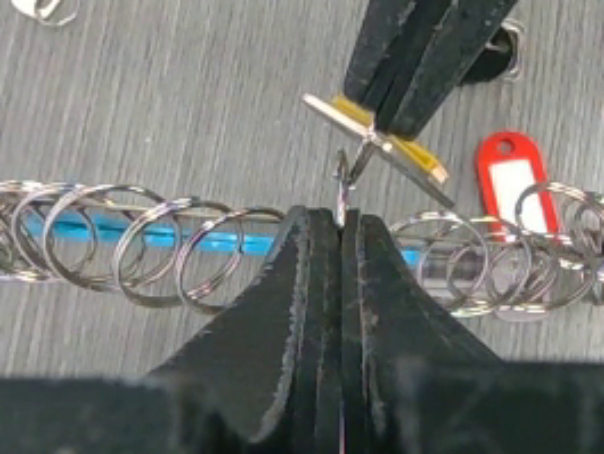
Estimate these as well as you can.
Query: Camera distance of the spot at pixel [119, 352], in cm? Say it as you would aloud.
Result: Thirty-three centimetres
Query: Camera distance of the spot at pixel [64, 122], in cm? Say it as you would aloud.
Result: Thirty-four centimetres
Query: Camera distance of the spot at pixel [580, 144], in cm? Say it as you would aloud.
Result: Thirty-one centimetres
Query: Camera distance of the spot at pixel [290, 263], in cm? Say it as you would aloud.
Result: Twelve centimetres
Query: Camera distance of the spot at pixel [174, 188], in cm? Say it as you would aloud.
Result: Thirty-three centimetres
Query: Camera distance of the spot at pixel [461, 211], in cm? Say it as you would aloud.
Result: Thirty-one centimetres
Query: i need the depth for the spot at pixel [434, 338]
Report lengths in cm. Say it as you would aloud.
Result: Nine centimetres
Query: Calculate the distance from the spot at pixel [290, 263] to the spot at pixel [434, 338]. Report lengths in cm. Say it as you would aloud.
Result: Three centimetres
